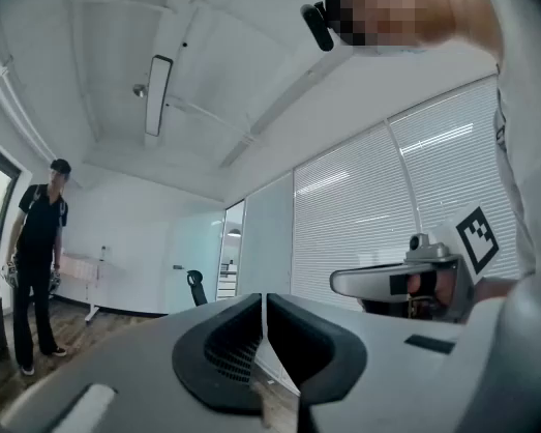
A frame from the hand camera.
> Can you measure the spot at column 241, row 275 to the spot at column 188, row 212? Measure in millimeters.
About 1681 millimeters.
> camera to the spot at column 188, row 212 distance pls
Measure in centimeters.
Its depth is about 290.4 centimeters.
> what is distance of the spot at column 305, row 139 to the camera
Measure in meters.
Close to 1.825 meters.
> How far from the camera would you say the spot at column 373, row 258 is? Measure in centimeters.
99.4 centimeters.
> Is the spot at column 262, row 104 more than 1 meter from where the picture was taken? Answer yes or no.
yes
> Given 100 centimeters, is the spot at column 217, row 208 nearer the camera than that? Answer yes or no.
no
